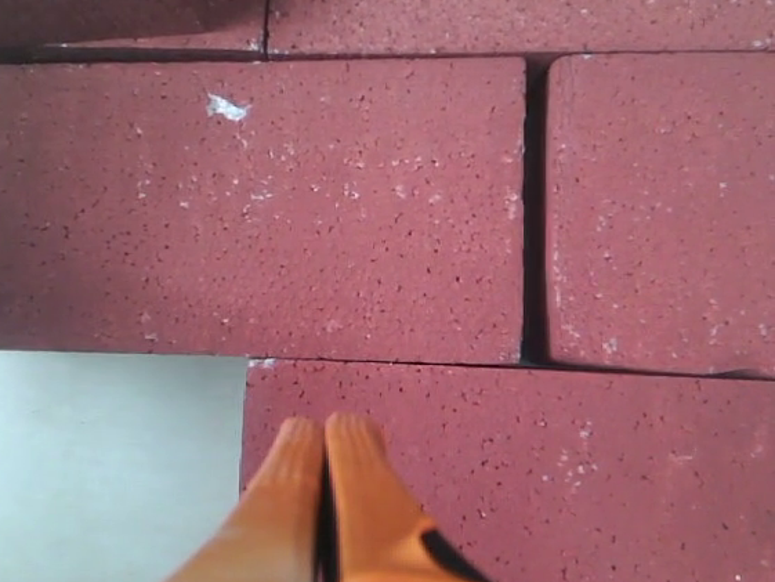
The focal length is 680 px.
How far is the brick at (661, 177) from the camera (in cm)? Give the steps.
Physical size ≈ 11.5 cm
Edges: (661, 55), (661, 369)
Apparent size = 369 - 55 = 314 px
Depth = focal length × physical size / apparent size = 680 × 11.5 / 314 = 24.9 cm
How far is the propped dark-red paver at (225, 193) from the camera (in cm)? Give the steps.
Physical size ≈ 11.6 cm
Edges: (222, 353), (229, 64)
Apparent size = √((229 - 222)² + (353 - 64)²) = 289 px
Depth = focal length × physical size / apparent size = 680 × 11.6 / 289 = 27.3 cm
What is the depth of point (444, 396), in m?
0.251
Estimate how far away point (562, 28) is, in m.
0.259
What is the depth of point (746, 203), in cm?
24.5
